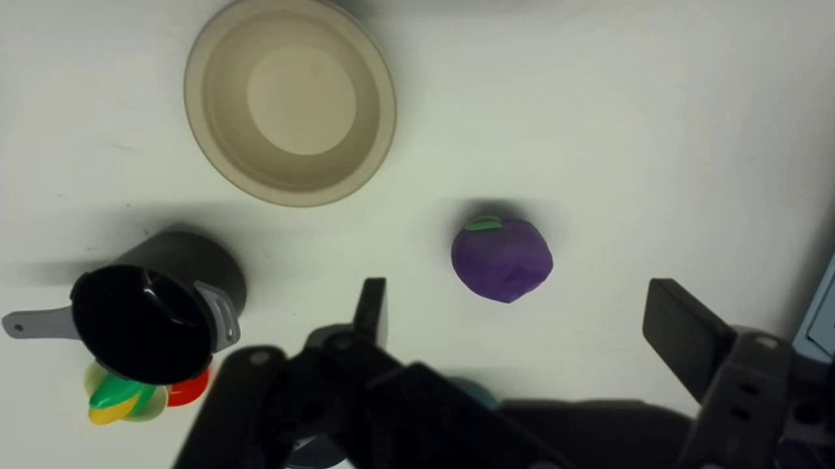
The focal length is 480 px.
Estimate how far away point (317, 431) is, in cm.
11.7
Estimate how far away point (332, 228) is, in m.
0.43
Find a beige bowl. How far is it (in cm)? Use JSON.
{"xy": [300, 100], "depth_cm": 38.7}
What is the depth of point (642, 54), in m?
0.38
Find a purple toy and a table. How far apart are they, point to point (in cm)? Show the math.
Purple toy: pixel (502, 260), depth ≈ 37.7 cm
Table: pixel (587, 150), depth ≈ 40.5 cm
Difference across the image ≈ 12.0 cm
Depth difference = 40.5 − 37.7 = 2.8 cm
Straight-line distance = √(difference across the image² + depth difference²) = √(12.0² + 2.8²) = 12.3 cm
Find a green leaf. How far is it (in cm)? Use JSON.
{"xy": [483, 223], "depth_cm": 39.8}
